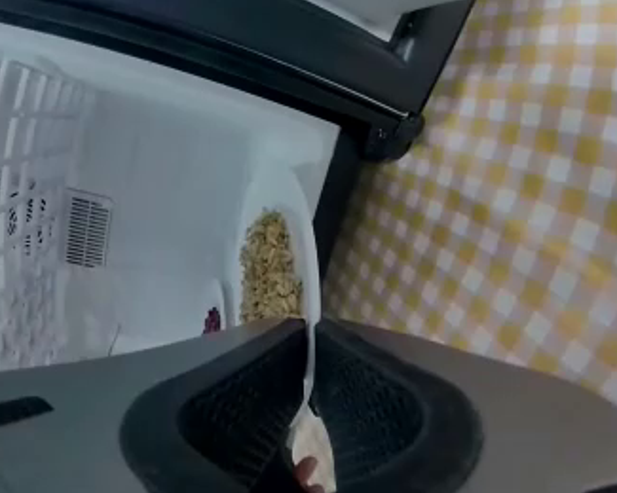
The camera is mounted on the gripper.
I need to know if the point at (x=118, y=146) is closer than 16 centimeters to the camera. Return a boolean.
false
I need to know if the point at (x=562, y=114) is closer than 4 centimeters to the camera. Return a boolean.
false
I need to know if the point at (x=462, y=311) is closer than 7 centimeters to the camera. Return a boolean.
false
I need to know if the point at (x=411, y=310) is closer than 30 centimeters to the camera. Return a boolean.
true
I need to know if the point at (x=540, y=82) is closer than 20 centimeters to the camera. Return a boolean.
true
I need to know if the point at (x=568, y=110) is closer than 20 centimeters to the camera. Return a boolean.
true
